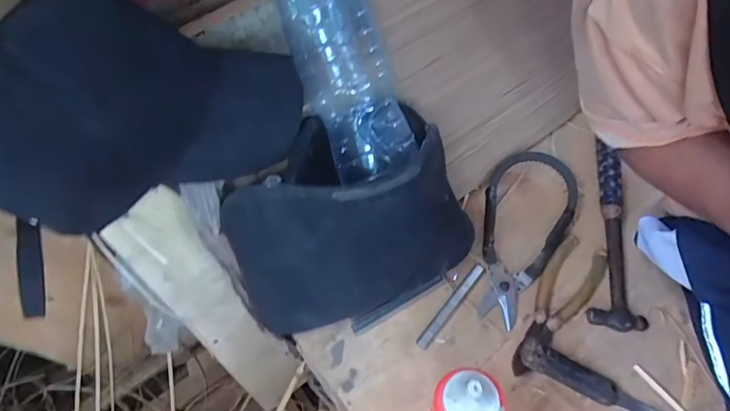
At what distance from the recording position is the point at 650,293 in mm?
469

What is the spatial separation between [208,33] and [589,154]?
52.1 cm

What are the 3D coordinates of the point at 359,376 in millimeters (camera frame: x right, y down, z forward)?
(-6, 171, 448)

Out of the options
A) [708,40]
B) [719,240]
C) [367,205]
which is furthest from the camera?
[719,240]

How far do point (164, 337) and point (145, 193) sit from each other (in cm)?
26.7

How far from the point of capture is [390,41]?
414 mm

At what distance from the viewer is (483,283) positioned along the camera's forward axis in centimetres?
48.5

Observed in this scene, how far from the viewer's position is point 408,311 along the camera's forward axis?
0.479m

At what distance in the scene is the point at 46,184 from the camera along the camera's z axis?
0.333 meters

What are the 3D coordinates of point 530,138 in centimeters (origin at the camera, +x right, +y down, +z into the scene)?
(21.2, -8.5, 57.0)

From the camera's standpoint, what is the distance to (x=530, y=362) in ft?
1.383

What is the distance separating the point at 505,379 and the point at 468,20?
0.357 m

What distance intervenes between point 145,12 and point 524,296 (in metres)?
0.443

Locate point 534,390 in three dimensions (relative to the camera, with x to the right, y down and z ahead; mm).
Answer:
(163, 178, 429)

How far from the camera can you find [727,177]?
1.015 ft

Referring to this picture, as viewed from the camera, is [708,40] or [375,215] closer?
[708,40]

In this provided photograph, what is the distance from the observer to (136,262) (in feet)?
1.268

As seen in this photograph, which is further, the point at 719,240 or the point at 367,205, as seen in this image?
the point at 719,240

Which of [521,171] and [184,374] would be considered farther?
[184,374]

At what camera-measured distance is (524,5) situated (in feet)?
1.572

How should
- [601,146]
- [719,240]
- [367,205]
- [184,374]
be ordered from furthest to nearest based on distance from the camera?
1. [184,374]
2. [601,146]
3. [719,240]
4. [367,205]

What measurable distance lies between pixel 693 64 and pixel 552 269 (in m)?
0.302

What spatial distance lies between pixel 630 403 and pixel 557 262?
5.84 inches
